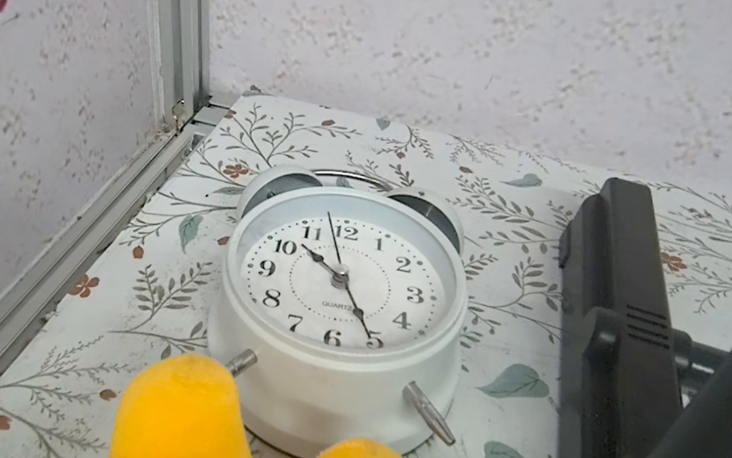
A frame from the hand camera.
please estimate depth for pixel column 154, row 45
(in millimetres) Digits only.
427
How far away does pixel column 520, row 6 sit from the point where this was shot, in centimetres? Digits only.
41.7
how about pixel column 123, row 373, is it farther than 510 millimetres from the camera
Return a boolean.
false
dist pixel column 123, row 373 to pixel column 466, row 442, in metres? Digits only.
0.148
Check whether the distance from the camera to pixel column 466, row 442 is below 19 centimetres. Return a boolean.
false
